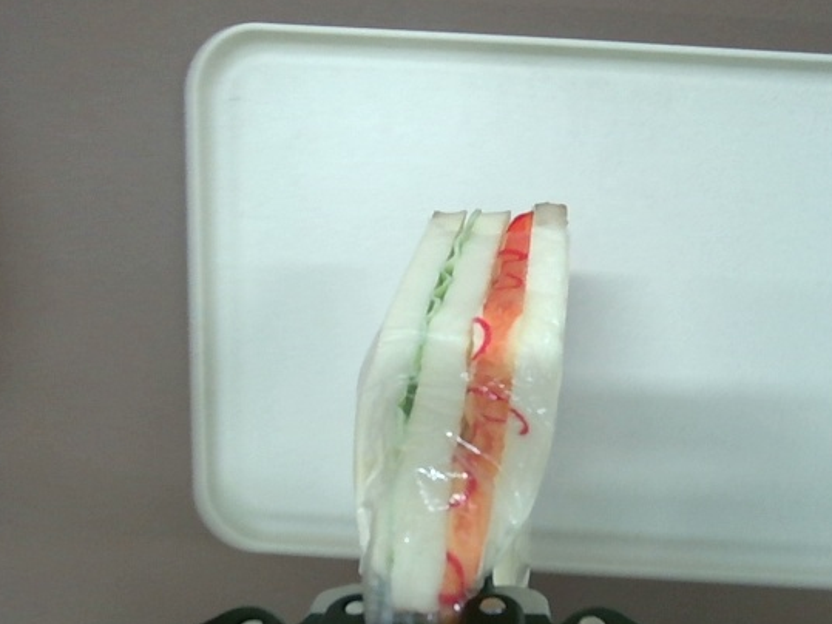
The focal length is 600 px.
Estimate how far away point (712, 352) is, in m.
0.312
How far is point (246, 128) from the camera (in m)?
0.298
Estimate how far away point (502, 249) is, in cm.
16.5
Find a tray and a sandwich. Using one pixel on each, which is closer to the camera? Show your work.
Tray: pixel (730, 267), depth ~ 30.5 cm
Sandwich: pixel (470, 406), depth ~ 12.9 cm
Depths: 12.9 < 30.5
Closer to the camera: sandwich
